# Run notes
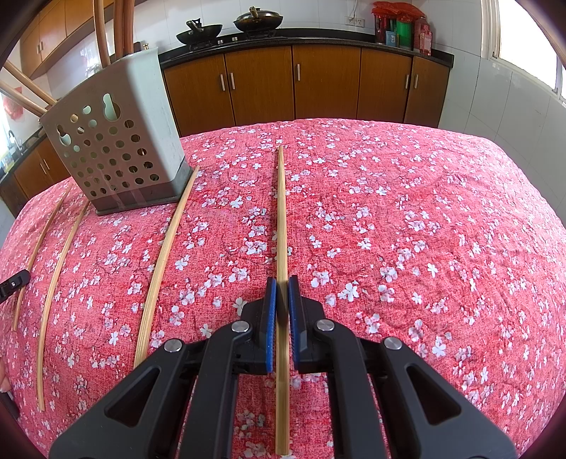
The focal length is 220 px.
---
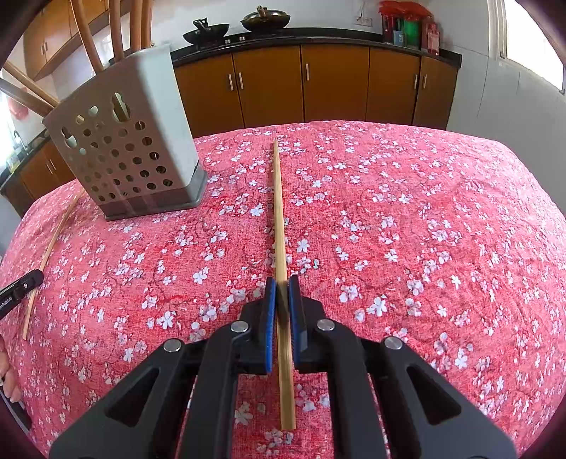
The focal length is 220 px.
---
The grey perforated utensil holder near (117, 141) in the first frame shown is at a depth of 5.2 inches.
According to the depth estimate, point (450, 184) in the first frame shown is 7.5 inches from the camera.
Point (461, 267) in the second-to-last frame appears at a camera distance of 4.9 inches.
